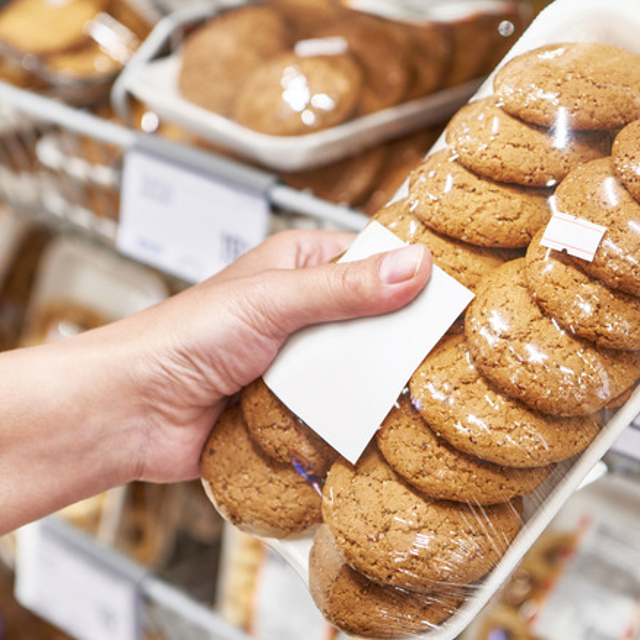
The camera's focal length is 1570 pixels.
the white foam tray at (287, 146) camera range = 996 mm
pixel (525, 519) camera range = 745 mm
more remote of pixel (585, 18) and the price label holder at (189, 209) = the price label holder at (189, 209)
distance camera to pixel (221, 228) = 993 mm
